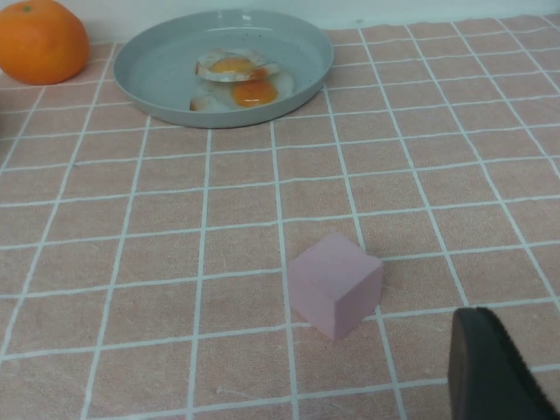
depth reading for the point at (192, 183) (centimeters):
36.9
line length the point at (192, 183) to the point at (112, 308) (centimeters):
10.8
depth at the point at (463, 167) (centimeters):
36.1
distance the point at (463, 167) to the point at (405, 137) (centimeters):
5.3
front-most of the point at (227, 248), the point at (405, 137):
point at (227, 248)
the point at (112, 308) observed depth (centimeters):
29.5
